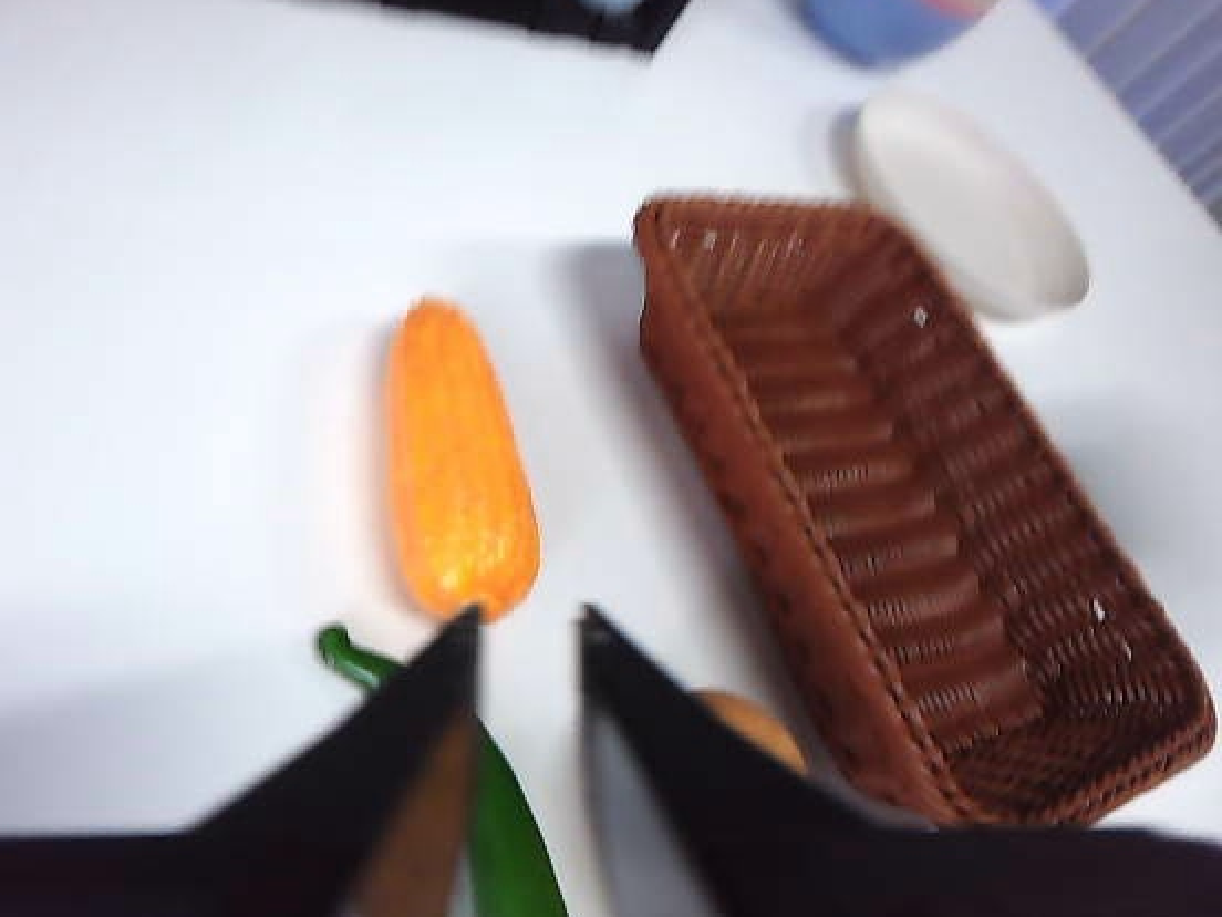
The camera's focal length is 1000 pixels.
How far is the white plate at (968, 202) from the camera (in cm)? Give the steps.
Physical size ~ 19.5 cm
Edge pixels: (862, 104), (1068, 306)
Size in pixels = sqrt((1068 - 862)**2 + (306 - 104)**2) = 289 px
Distance = focal length * physical size / size in pixels = 1000 * 19.5 / 289 = 67.5 cm
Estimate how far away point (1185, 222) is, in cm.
91.7
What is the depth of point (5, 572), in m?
0.30
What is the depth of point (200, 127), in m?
0.43
